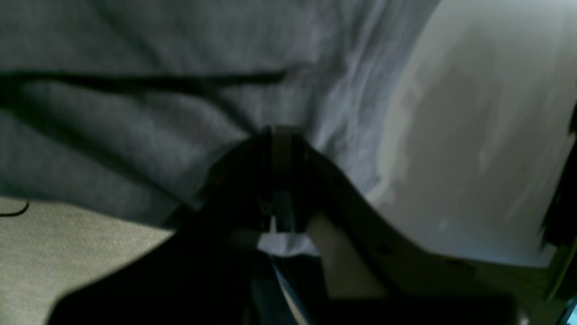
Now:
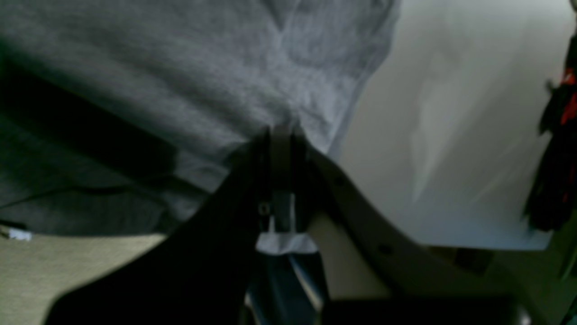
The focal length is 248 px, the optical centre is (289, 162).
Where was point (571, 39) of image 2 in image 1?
out of view
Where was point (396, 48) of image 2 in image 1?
out of view
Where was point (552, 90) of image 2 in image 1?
out of view
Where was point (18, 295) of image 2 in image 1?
out of view
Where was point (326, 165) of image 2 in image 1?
on the gripper
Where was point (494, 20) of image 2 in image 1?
out of view
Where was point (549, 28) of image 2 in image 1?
out of view
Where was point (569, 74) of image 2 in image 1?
out of view
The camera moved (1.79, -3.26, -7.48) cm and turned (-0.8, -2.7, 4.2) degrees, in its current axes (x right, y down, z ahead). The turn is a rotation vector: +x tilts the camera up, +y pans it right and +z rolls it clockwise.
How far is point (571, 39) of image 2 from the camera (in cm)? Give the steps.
Match in image 1: out of view, so can't triangulate
Estimated depth ≈ 38.4 cm
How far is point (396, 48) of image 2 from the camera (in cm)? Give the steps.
Match in image 1: out of view, so can't triangulate
Estimated depth ≈ 22.5 cm
